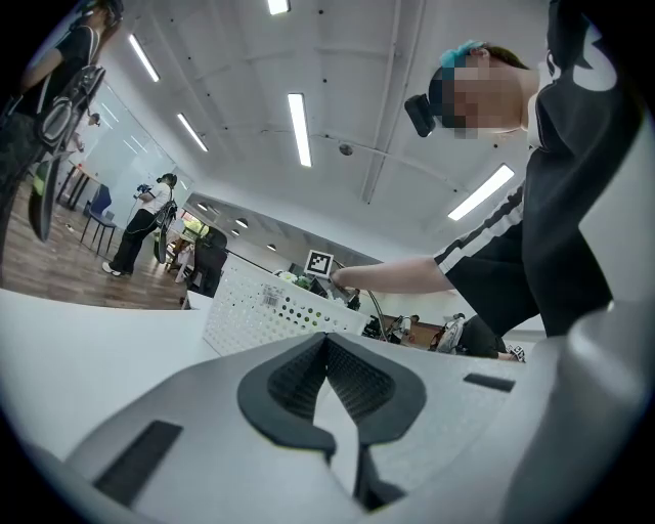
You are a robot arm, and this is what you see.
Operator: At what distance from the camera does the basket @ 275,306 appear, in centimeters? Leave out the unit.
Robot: 26.9
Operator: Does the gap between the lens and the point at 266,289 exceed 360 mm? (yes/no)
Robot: No.
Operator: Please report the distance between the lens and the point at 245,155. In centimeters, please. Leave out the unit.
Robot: 372.4
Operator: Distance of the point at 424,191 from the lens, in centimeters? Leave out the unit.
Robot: 256.1
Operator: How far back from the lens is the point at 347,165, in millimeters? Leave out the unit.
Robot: 2943
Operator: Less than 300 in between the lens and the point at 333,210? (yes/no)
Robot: Yes.
